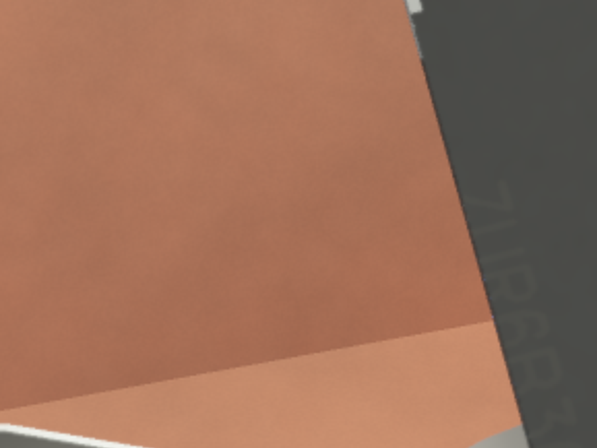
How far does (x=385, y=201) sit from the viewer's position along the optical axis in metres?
0.515

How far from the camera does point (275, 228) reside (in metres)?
0.510

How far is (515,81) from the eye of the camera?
348 millimetres

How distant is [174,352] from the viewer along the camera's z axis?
0.516 metres

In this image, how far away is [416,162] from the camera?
1.683 feet

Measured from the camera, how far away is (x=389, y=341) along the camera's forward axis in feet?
1.744

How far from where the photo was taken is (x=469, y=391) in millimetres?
517

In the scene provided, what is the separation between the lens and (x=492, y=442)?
13.71 inches
